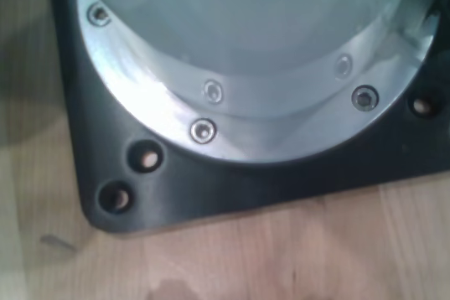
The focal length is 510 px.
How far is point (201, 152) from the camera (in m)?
0.162
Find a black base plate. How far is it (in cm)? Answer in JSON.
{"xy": [406, 145], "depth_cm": 17.4}
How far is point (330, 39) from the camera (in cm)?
9.3
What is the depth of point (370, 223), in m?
0.177
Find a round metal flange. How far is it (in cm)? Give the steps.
Pixel: (278, 130)
Endpoints: (97, 71), (400, 94)
Span in the image = √((400 − 97)² + (94 − 71)²) = 304 px
Physical span ≈ 9.7 cm
Distance = focal length × physical span ÷ span in the image = 510 × 9.7 ÷ 304 = 16.3 cm
